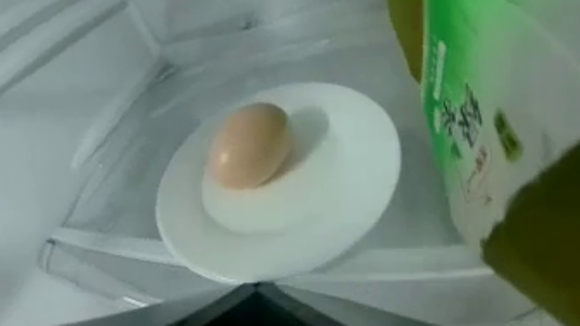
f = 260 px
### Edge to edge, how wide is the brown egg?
4.4 centimetres

